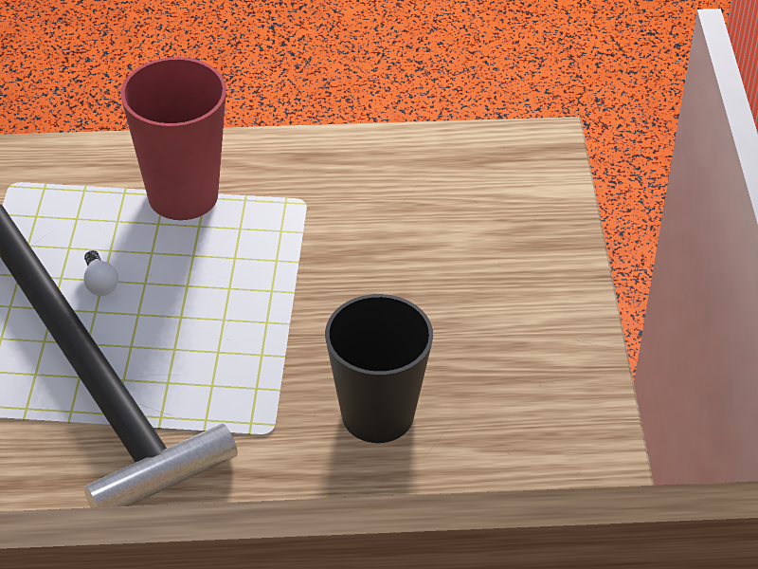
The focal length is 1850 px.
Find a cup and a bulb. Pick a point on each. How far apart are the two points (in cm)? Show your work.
Cup: at (378, 347), depth ≈ 137.6 cm
Bulb: at (99, 275), depth ≈ 144.6 cm
Offset in the image plane ≈ 22.5 cm
Depth offset = 144.6 − 137.6 = 7.0 cm
Straight-line distance = √(offset in the image plane² + depth offset²) = √(22.5² + 7.0²) = 23.6 cm
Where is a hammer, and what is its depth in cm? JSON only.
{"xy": [110, 392], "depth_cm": 136.4}
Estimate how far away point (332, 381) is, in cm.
140.9
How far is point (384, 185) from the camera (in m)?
1.559
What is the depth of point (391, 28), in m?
3.130
